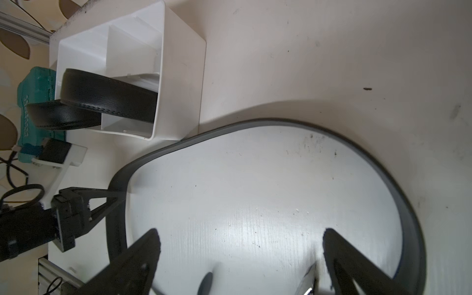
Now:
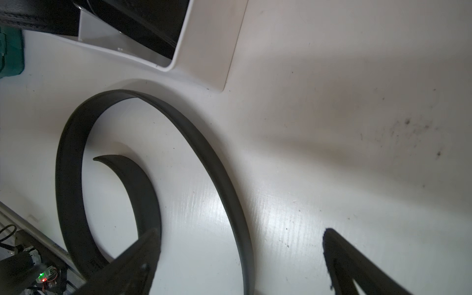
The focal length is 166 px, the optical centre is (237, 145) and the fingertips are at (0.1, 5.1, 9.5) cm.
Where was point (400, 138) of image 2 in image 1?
[310, 148]
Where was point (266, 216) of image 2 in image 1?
[240, 225]
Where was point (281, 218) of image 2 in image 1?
[250, 225]
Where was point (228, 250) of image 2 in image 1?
[219, 261]
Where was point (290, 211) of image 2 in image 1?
[255, 217]
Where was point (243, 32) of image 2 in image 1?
[203, 98]
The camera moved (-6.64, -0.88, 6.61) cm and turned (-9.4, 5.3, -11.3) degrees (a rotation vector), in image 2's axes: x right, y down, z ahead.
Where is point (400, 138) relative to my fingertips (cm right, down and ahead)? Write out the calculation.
Same point in image 1: (310, 148)
Lens distortion: small
Corrected for the turn = (310, 148) rotated by (9.4, -5.3, 11.3) degrees = (293, 134)
Disparity in x = 293 − 400 = -107 px
Pixels from centre = 293 − 237 = 56 px
Depth = (focal length × move right − pixels from centre × move ahead) ÷ disparity = (166 × (-6.64) − 56 × 6.61) ÷ (-107) = (-1102.24 − 370.16) ÷ (-107) = -1472.4 ÷ (-107) = 13.8 cm
Right of the camera = (x − centre x) × depth ÷ focal length = (400 − 237) × 13.8 ÷ 166 = 13.6 cm
Down from the camera = (y − centre y) × depth ÷ focal length = (138 − 145) × 13.8 ÷ 166 = -0.6 cm
From the fingertips = (right, down, depth) − fingertips = (13.6, -0.6, 13.8) − (0.1, 5.1, 9.5) = (13.5, -5.7, 4.3) cm
Would the fingertips close on that exact spot? no
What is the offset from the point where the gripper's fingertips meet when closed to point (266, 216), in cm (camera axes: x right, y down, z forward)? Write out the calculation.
Same point in image 1: (240, 225)
Lens distortion: small
Corrected for the turn = (240, 225) rotated by (9.4, -5.3, 11.3) degrees = (213, 192)
Disparity in x = 213 − 266 = -53 px
Pixels from centre = 213 − 237 = -24 px
Depth = (focal length × move right − pixels from centre × move ahead) ÷ disparity = (166 × (-6.64) − (-24) × 6.61) ÷ (-53) = (-1102.24 − (-158.64)) ÷ (-53) = -943.6 ÷ (-53) = 17.8 cm
Right of the camera ≈ 3.1 cm
Down from the camera ≈ 7.1 cm
From the fingertips = (right, down, depth) − fingertips = (3.1, 7.1, 17.8) − (0.1, 5.1, 9.5) = (3.0, 2.0, 8.3) cm
Would the fingertips close on that exact spot? no
